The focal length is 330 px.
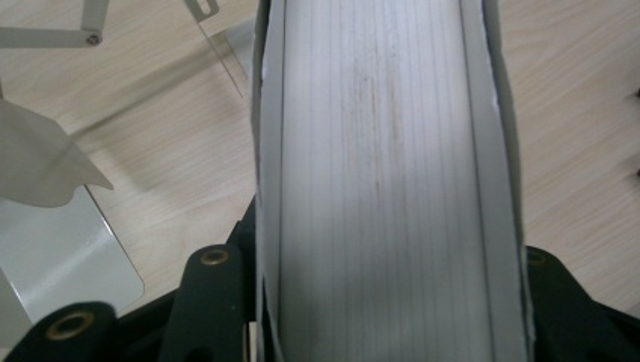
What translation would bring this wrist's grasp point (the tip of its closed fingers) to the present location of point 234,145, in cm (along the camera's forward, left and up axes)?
(16.8, 8.3, 3.7)

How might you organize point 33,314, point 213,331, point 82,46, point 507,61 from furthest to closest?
point 507,61 > point 33,314 > point 82,46 > point 213,331

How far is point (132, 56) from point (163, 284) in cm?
19.8

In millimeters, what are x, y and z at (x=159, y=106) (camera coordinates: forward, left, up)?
(280, 137, 64)

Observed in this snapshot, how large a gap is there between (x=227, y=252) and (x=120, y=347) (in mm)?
27

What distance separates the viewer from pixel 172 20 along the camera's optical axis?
291 mm

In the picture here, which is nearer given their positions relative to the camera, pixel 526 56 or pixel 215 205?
pixel 215 205

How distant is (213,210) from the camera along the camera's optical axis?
0.895 feet

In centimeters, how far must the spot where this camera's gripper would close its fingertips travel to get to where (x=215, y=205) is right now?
18.9

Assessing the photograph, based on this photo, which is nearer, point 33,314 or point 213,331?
point 213,331

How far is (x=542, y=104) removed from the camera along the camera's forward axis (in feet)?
1.00

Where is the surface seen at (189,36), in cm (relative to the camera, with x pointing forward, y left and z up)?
(29.0, 11.5, 12.8)

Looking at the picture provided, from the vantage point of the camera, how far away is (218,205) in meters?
0.27

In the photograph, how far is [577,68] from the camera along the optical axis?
0.31 metres

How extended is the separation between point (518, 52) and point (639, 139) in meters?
0.14

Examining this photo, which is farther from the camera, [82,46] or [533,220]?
[533,220]

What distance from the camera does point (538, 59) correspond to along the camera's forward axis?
310 millimetres

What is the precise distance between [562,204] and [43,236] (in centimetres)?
44.5

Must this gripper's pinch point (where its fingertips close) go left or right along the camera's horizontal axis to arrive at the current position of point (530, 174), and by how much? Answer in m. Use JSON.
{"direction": "right", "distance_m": 0.182}

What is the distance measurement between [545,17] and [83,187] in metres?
0.45

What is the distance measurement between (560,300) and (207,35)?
31.2 centimetres

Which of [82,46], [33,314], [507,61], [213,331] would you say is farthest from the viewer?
[507,61]

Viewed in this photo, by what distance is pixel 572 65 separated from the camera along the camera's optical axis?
1.024ft

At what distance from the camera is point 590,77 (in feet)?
1.02

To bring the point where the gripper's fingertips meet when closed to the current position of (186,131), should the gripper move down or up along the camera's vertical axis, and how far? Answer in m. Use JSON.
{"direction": "up", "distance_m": 0.048}

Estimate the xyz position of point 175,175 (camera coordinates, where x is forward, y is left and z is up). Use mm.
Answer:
(274, 120, 4)

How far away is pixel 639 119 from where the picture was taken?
0.31 meters
